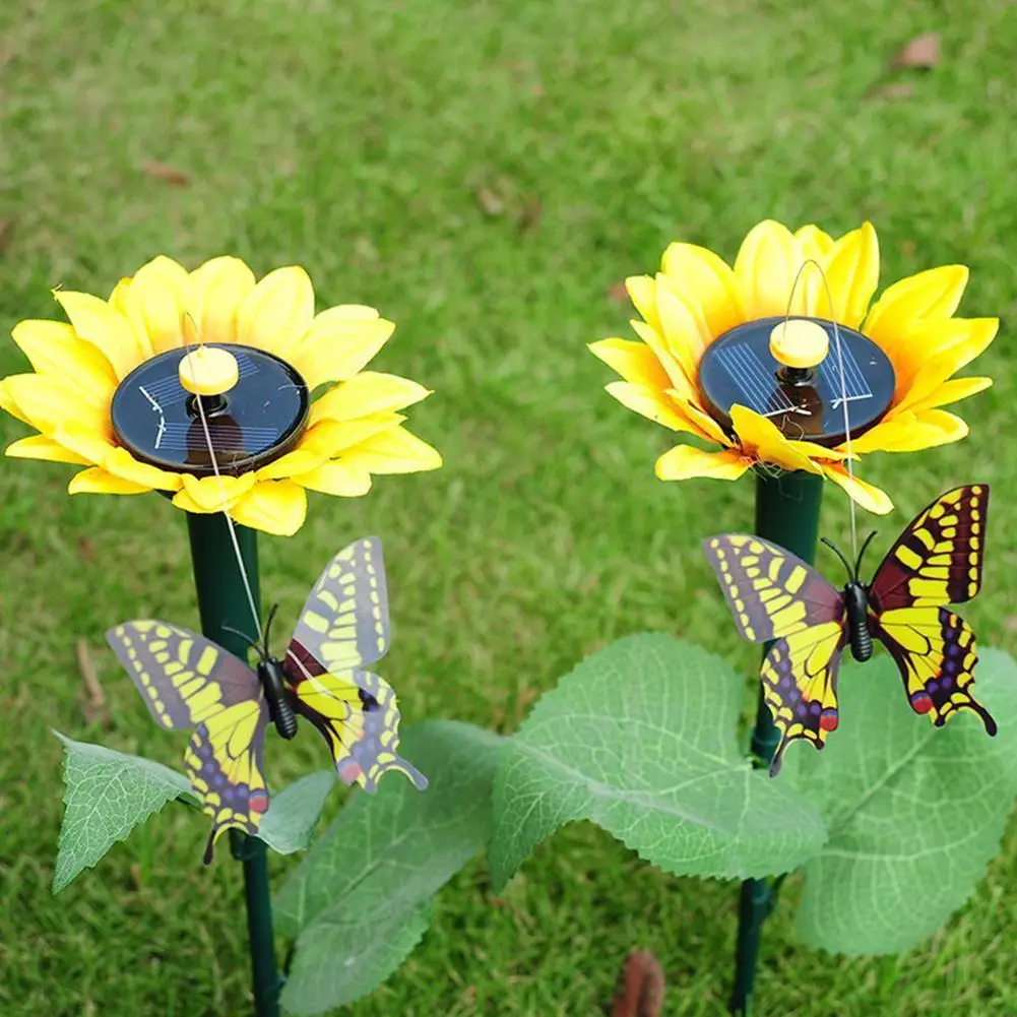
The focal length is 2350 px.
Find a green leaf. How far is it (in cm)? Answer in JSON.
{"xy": [650, 769], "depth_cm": 98.2}
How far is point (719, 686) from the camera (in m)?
1.01
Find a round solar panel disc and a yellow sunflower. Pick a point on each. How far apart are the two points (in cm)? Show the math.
Round solar panel disc: pixel (799, 386), depth ≈ 88.5 cm
Yellow sunflower: pixel (767, 293), depth ≈ 94.0 cm
Gap across the image ≈ 4.1 cm
Depth gap = 94.0 − 88.5 = 5.5 cm
Distance = √(gap across the image² + depth gap²) = √(4.1² + 5.5²) = 6.9 cm
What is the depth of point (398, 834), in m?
1.05
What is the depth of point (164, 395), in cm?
88.5
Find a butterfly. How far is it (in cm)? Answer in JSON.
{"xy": [276, 693], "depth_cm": 87.5}
